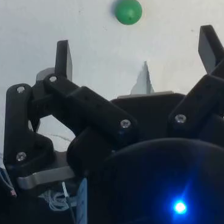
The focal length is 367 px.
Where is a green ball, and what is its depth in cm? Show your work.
Position in the image: (127, 11)
Opposite edges: (117, 19), (137, 0)
Span in the image = √((137 − 117)² + (19 − 0)²) = 28 px
Real span ≈ 4.3 cm
Distance from the camera = focal length × real span ÷ span in the image = 367 × 4.3 ÷ 28 = 56.4 cm
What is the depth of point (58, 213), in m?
1.10
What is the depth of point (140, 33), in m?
0.65
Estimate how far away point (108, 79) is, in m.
0.73
